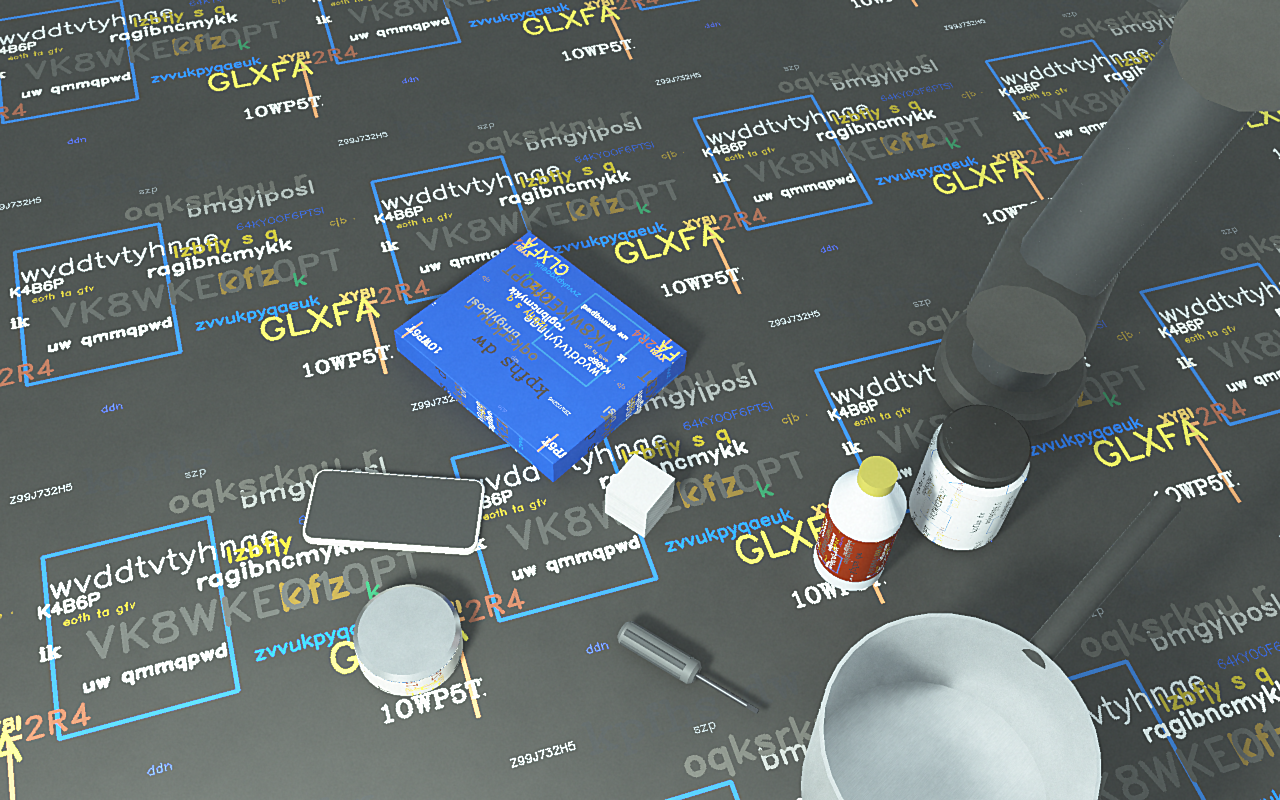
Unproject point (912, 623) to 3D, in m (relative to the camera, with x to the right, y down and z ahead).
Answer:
(0.205, 0.168, 1.046)

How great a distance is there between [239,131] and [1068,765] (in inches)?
39.99

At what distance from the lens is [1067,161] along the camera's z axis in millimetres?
1489

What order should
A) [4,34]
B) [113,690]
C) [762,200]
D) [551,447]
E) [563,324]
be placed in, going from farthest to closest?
1. [4,34]
2. [762,200]
3. [563,324]
4. [551,447]
5. [113,690]

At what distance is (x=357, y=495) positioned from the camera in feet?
3.953

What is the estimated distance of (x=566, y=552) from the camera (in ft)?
3.908

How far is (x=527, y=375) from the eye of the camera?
1258mm

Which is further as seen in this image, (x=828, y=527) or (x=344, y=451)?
(x=344, y=451)

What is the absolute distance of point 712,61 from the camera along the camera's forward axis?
61.24 inches

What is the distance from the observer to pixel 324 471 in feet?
3.994

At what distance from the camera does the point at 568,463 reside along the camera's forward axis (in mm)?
1230

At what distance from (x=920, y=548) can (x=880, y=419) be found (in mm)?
136

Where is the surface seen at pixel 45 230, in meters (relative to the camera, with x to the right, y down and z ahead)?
(-0.585, -0.167, 1.372)

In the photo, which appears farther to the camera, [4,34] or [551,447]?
[4,34]

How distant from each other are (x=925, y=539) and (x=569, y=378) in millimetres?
346

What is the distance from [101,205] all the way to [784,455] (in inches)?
28.54

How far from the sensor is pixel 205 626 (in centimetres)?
113.7

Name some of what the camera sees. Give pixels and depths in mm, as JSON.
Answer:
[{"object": "bottle", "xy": [860, 525], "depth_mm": 1101}, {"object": "screwdriver", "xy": [669, 658], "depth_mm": 1116}]
